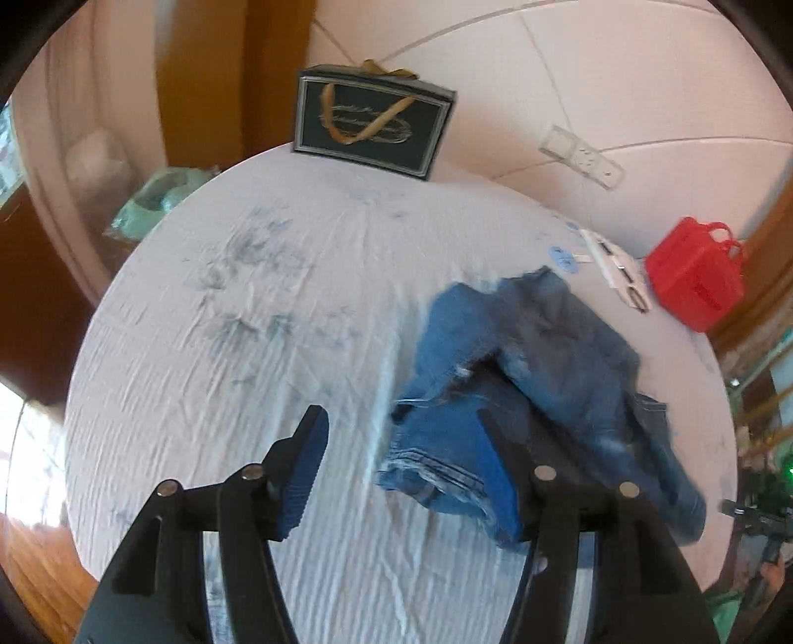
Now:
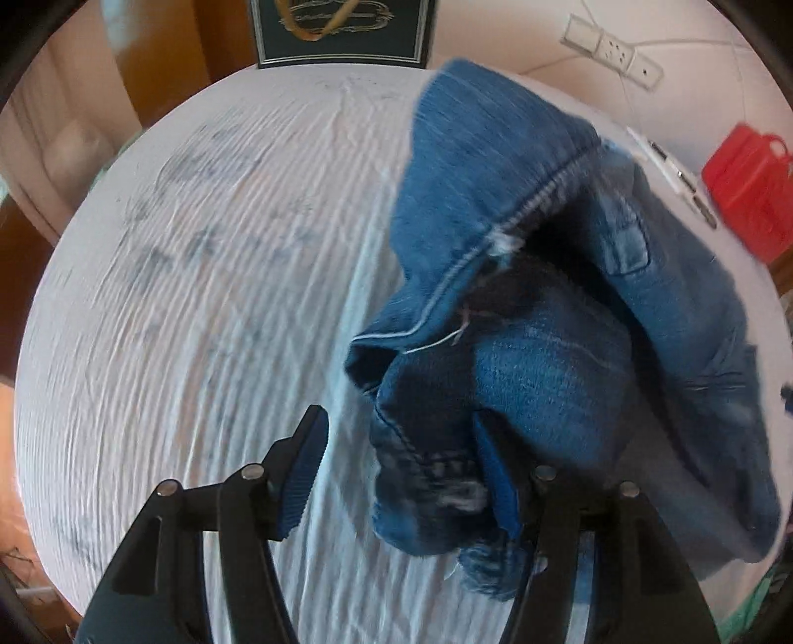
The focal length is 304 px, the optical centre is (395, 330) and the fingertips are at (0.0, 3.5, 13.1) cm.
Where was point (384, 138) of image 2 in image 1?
[398, 259]
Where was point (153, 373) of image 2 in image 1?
[253, 408]
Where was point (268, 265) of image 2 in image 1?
[332, 350]
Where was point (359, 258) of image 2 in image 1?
[386, 351]
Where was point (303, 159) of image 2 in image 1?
[345, 271]
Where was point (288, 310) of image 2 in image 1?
[347, 379]
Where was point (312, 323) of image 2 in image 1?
[362, 387]
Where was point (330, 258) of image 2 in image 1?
[370, 350]
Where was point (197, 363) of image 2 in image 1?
[289, 405]
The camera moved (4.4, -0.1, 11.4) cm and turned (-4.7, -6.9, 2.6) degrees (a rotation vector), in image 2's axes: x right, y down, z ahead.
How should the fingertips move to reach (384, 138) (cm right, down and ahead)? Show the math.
In image 1: (398, 259)
Lens distortion: too large to triangulate
Depth by eye ~ 25.1 cm
Right of the camera ~ -1.0 cm
Down from the camera ~ -18.4 cm
From the fingertips = (right, down, depth) - fingertips = (-1.0, -18.4, 25.1) - (0.0, 3.5, 13.1) = (-1.0, -21.9, 12.0) cm
Between the fingers? no
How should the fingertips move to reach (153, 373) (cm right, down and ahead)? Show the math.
In image 1: (253, 408)
Lens distortion: too large to triangulate
Depth by eye ~ 15.4 cm
Right of the camera ~ -16.2 cm
Down from the camera ~ 2.9 cm
From the fingertips = (right, down, depth) - fingertips = (-16.2, 2.9, 15.4) - (0.0, 3.5, 13.1) = (-16.2, -0.6, 2.3) cm
Between the fingers? no
